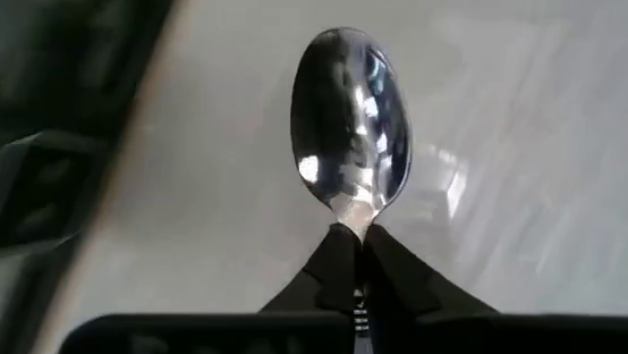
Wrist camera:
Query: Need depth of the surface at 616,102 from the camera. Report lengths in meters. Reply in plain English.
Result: In camera coordinates, the surface at 616,102 has a depth of 0.143 m.
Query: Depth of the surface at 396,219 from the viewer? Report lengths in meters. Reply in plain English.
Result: From the lens, the surface at 396,219 is about 0.146 m away.
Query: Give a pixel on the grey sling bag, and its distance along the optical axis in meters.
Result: I don't see the grey sling bag anywhere in the frame.
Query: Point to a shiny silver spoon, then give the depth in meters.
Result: 350,119, 0.128 m
